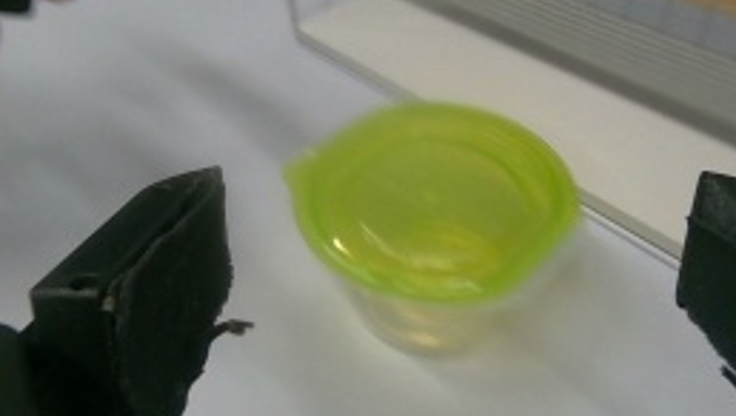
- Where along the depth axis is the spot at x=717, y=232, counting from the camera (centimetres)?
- 8.2 centimetres
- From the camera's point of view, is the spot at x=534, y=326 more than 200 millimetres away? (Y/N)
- Y
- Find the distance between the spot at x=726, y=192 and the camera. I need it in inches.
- 3.2 inches
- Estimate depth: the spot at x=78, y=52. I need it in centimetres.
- 44.2 centimetres
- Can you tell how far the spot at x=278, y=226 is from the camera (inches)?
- 12.3 inches
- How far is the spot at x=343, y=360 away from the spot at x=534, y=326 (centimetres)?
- 8.1 centimetres
